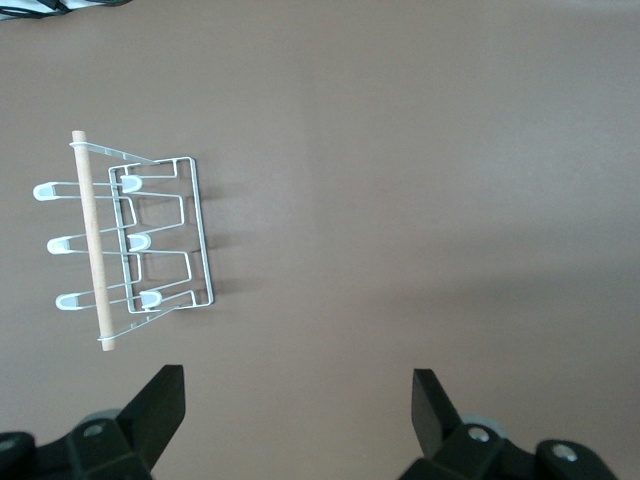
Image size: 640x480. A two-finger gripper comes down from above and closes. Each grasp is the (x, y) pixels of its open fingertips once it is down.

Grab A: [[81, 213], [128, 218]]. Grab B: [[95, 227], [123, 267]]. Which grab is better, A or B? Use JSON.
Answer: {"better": "A", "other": "finger_hits_object"}

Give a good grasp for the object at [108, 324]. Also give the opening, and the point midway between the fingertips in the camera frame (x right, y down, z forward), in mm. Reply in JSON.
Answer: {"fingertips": [[87, 254], [131, 240]], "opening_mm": 58, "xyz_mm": [-253, 4, 456]}

